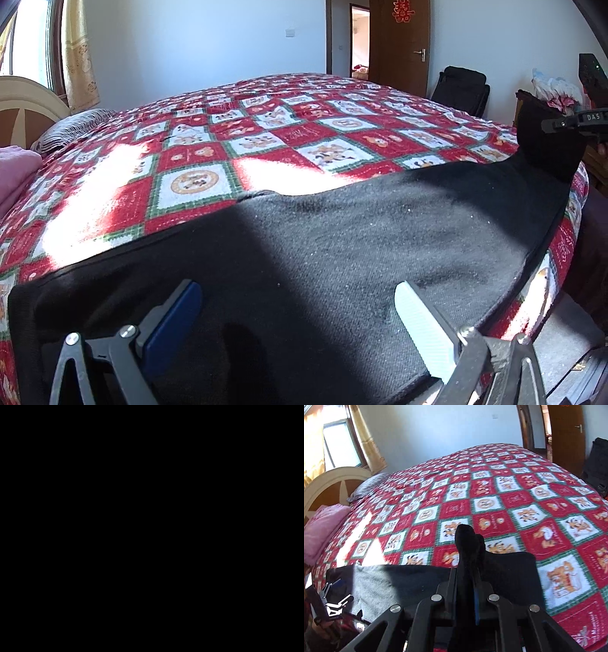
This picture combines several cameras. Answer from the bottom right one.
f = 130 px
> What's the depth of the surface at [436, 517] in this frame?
40 cm, roughly.
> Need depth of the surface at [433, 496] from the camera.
Depth: 52 cm.
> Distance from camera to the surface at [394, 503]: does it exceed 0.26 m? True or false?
True
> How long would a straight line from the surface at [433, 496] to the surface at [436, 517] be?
approx 16 cm
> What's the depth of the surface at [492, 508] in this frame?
That's 36 cm.
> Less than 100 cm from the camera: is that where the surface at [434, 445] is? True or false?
False
